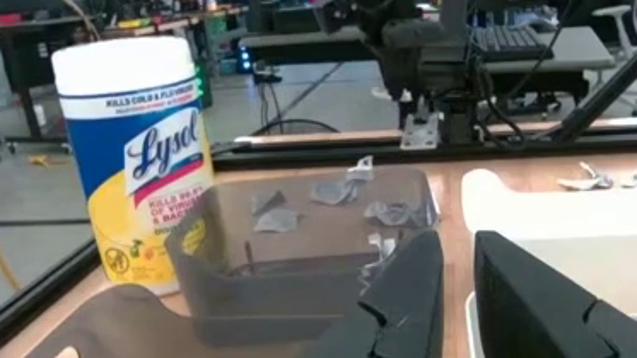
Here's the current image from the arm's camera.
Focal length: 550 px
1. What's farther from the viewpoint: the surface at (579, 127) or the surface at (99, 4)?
The surface at (99, 4).
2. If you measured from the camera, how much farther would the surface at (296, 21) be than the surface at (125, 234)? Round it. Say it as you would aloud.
Seventy-one centimetres.
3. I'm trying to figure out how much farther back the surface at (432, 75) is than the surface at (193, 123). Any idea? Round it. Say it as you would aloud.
Twenty-two centimetres.
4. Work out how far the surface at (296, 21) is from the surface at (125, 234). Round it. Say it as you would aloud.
Eighty-one centimetres.
